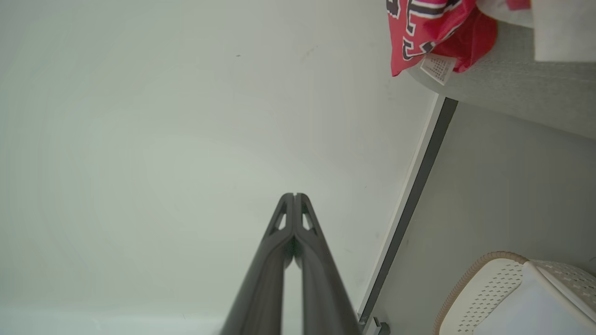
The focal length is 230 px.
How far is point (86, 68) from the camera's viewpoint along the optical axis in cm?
51.3

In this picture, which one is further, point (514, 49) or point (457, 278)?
point (457, 278)

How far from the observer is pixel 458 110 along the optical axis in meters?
0.607

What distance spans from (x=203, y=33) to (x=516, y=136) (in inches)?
28.11

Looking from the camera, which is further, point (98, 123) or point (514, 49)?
point (98, 123)

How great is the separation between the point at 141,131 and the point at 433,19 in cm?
67.7

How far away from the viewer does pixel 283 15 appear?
0.492 meters

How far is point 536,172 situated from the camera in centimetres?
41.2

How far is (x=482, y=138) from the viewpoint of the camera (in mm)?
534

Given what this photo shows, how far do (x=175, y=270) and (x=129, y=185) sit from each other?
36.4 centimetres

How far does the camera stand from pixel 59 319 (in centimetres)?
94.4

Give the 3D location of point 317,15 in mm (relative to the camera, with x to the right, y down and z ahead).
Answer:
(46, -381, 494)

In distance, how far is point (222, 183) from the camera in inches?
26.75

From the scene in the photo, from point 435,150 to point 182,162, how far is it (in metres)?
0.736

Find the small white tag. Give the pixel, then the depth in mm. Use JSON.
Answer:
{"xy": [437, 68], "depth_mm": 184}

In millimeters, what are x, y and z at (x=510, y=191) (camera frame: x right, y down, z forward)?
(455, 11, 463)

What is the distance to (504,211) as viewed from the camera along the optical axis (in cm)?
47.2

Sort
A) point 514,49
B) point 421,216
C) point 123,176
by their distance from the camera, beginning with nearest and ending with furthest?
1. point 514,49
2. point 123,176
3. point 421,216
